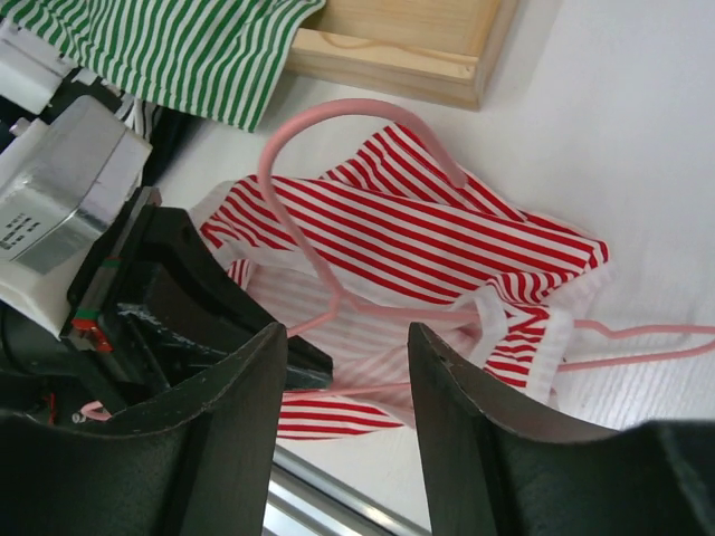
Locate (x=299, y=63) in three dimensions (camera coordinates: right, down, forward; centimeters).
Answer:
(-4.9, -17.7, 36.9)

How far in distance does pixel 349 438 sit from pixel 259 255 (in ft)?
0.54

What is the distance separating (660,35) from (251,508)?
37.6 cm

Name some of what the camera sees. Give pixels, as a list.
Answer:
- pink wire hanger [336,104]

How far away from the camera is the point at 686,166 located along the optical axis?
286 mm

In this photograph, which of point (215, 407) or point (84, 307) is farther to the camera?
point (84, 307)

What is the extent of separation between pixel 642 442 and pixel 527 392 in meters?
0.23

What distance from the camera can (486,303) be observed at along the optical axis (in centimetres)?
26.1

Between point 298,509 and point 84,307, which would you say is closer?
point 84,307

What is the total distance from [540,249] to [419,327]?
154 mm

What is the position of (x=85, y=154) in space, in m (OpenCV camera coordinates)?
(-0.075, -0.032, 0.119)

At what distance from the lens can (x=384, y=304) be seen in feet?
0.96

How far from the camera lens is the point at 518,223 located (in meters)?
0.26

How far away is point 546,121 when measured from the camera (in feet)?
1.05

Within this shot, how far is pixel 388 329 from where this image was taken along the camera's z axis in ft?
0.97

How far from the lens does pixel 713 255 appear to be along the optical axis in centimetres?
27.6

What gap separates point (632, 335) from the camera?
0.946ft

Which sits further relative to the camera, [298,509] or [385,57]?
[298,509]
